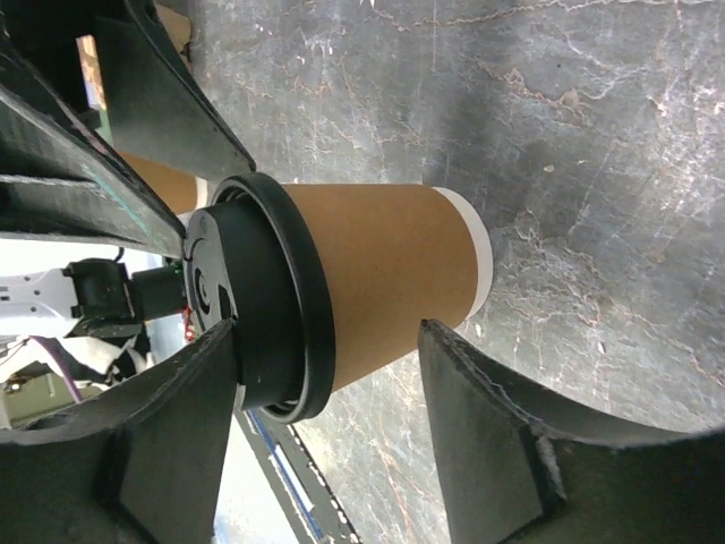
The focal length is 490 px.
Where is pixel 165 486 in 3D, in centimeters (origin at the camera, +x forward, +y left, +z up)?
(8.0, 3.3, -3.6)

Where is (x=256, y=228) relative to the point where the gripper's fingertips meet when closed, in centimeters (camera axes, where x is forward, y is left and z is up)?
(-0.2, 2.2, 3.0)

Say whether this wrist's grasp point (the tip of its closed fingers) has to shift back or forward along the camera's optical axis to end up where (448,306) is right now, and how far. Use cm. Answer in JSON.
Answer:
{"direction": "forward", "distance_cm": 3.2}

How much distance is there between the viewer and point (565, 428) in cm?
7.1

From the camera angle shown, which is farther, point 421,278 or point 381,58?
point 381,58

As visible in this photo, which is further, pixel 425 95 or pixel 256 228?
pixel 425 95

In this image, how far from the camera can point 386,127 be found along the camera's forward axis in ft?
0.773

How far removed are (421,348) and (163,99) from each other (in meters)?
0.152

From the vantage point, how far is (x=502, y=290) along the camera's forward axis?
197 millimetres

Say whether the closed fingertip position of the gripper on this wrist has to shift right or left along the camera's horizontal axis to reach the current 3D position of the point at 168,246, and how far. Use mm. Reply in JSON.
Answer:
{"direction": "left", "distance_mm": 59}

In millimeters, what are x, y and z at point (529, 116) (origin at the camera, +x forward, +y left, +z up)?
(171, -57, 53)

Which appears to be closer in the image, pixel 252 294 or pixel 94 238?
pixel 252 294

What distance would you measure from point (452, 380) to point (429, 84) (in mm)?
143

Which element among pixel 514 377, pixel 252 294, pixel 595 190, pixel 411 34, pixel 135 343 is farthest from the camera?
pixel 135 343

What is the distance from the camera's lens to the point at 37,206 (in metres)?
0.174

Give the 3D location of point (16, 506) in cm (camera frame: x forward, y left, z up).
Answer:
(4.7, 3.5, -2.3)

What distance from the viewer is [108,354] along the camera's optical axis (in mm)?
965

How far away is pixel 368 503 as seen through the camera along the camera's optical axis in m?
0.330

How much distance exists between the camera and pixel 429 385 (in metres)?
0.132

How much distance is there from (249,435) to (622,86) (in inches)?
18.98

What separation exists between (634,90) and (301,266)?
4.19 inches

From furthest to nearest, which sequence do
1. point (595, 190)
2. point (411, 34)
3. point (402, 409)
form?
point (402, 409) → point (411, 34) → point (595, 190)

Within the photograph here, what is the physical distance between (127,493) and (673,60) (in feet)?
0.519

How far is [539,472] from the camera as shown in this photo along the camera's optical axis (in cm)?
6.4

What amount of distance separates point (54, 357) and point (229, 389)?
104.7cm

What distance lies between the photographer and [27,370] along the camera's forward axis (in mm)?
1362

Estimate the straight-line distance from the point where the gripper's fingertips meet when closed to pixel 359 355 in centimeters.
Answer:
1.5
